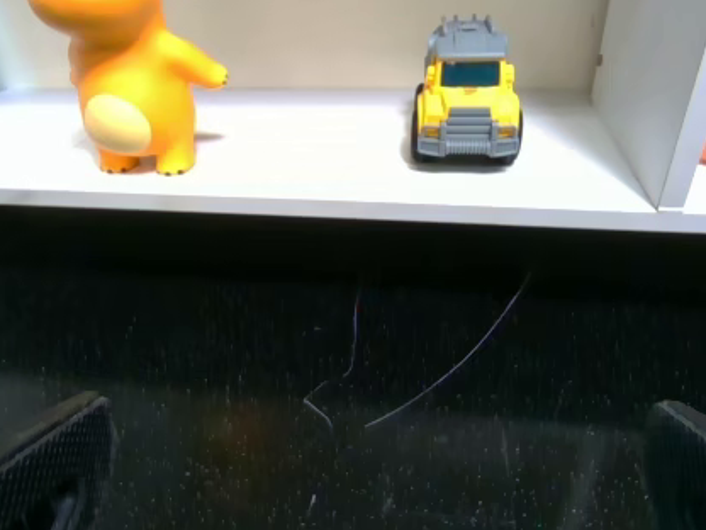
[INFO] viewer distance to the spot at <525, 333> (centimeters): 35.0
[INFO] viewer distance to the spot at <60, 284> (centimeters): 41.1
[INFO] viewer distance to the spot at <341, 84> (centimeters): 46.7
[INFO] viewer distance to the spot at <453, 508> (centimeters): 25.2
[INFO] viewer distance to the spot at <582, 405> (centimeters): 30.0
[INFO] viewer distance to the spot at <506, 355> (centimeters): 33.4
